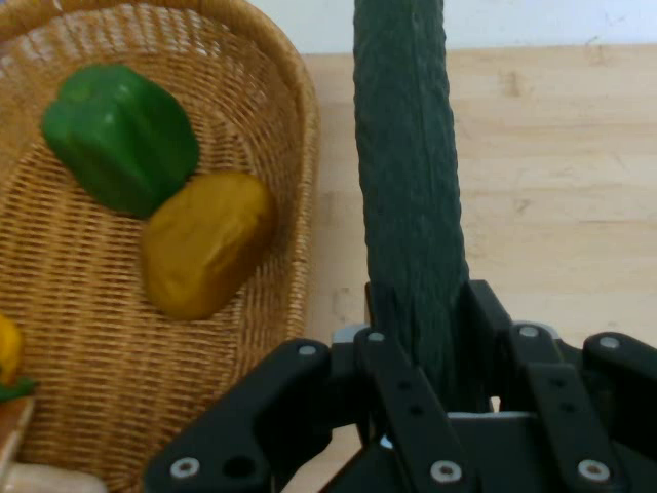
When you look at this photo, can you tell me which of the two, pixel (604, 467) or pixel (492, 103), is positioned farther away from the camera that took it?
The more distant is pixel (492, 103).
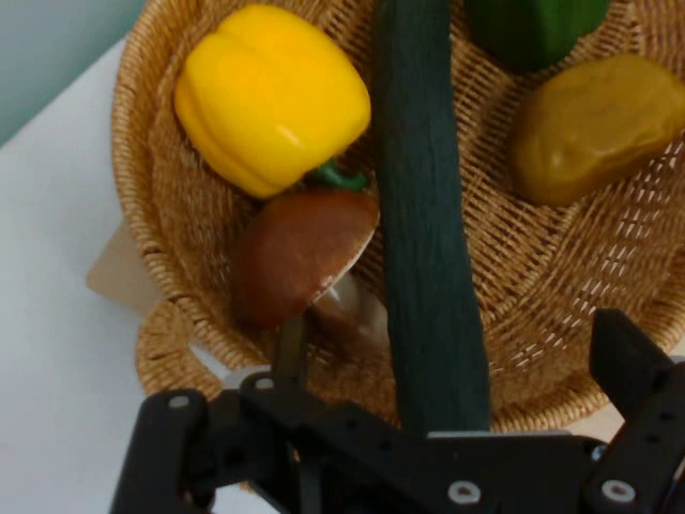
When you look at this photo, can you tell me which of the two, pixel (326, 198) or pixel (598, 243), is positioned farther away from the camera that took it?
The more distant is pixel (598, 243).
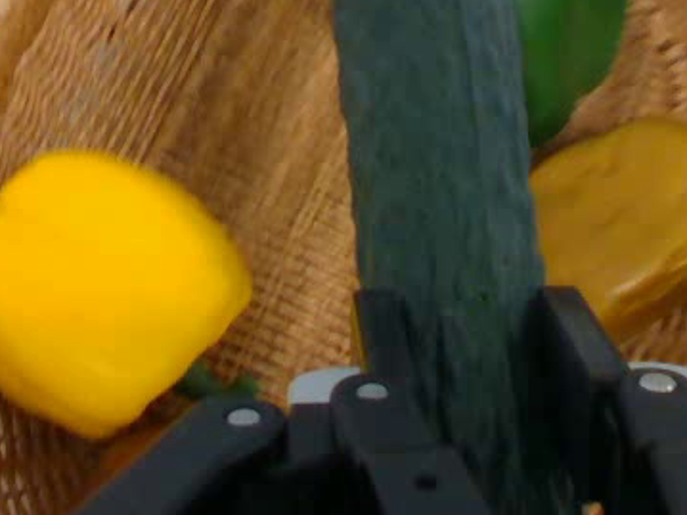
When you look at this photo, can you tell me which of the two, pixel (54, 485) or pixel (157, 458), is positioned farther away from the camera that took it?
The more distant is pixel (54, 485).
